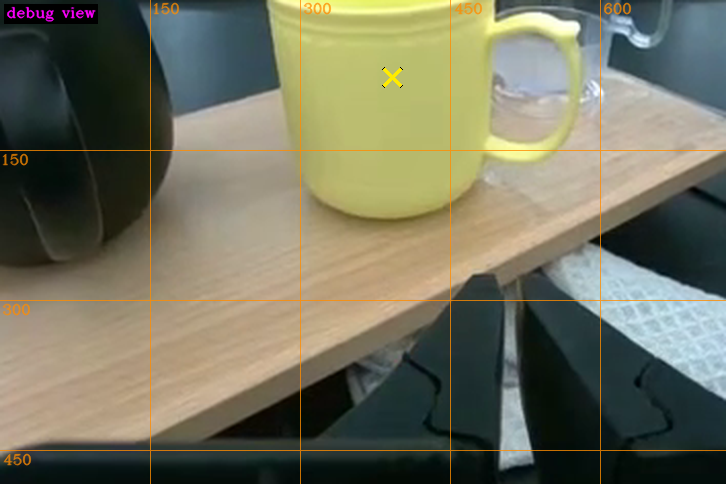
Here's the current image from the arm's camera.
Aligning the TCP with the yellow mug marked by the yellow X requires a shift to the left.
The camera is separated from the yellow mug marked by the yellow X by 24.0 cm.
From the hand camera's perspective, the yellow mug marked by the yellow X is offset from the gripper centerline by 1.3 cm up.
